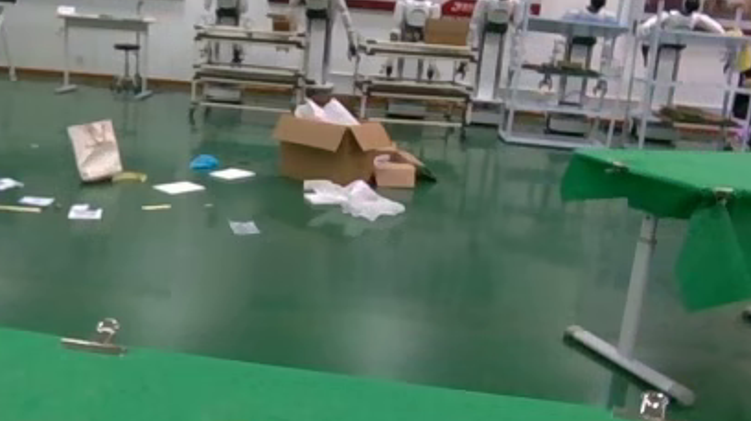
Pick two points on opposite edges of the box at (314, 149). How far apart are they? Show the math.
Actual size ≈ 59.5 cm
Endpoints: (280, 146), (374, 155)
Size in the image = √((374 - 280)² + (155 - 146)²) = 94 px
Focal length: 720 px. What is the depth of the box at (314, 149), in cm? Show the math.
Depth = focal length · actual size / size in the image = 720 · 59.5 / 94 = 455.7 cm
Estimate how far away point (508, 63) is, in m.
6.348
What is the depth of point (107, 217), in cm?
374.6
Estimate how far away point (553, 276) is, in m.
3.274
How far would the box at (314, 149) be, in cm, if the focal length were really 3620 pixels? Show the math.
Depth = focal length · actual size / size in the image = 3620 · 59.5 / 94 = 2291.4 cm
